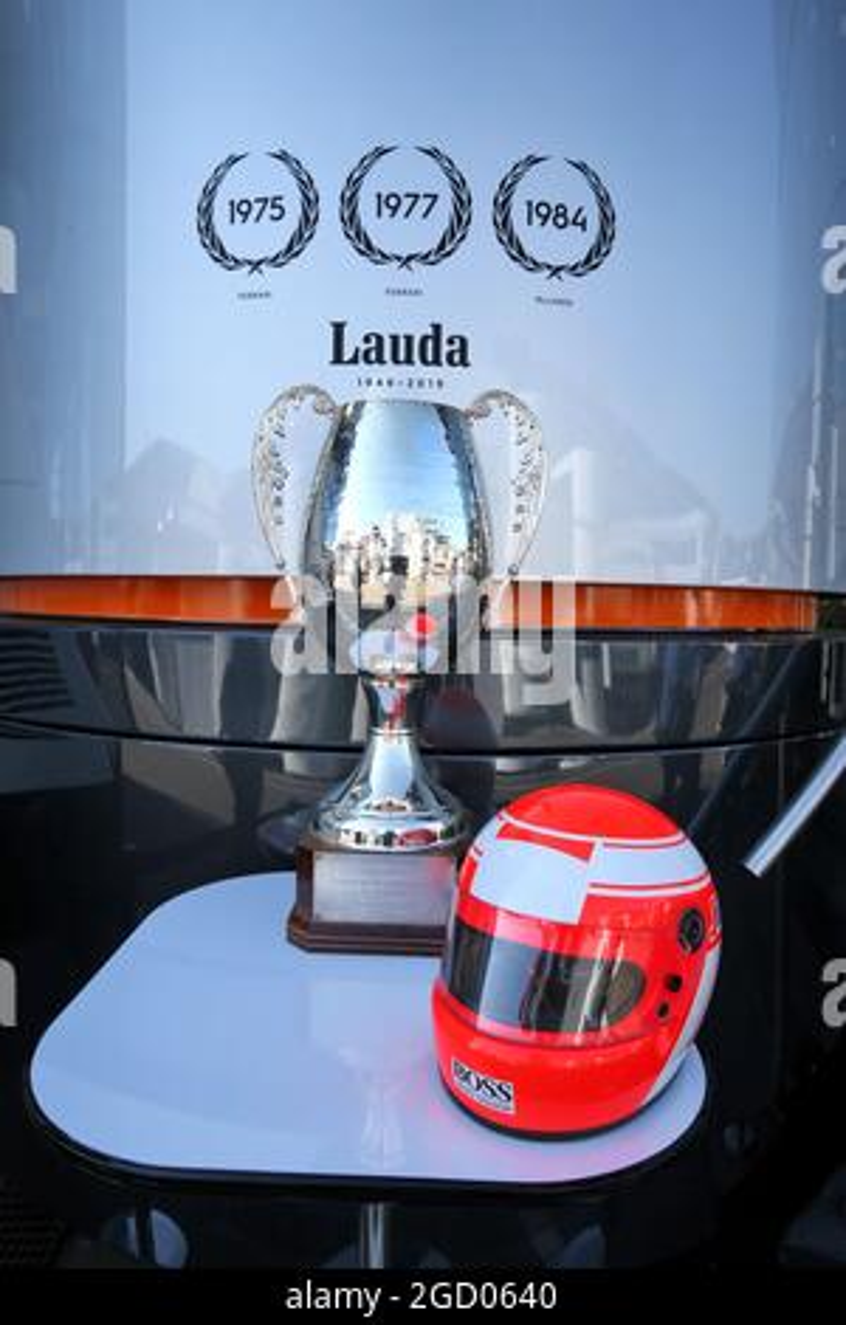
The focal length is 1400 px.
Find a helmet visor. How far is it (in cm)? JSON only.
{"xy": [542, 982], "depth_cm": 103.2}
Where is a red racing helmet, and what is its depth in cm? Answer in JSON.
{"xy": [573, 962], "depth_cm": 102.7}
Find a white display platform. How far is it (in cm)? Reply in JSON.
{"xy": [291, 1061], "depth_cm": 113.3}
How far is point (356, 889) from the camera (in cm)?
136.1
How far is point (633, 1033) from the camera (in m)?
1.031
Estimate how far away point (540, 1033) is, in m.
1.027
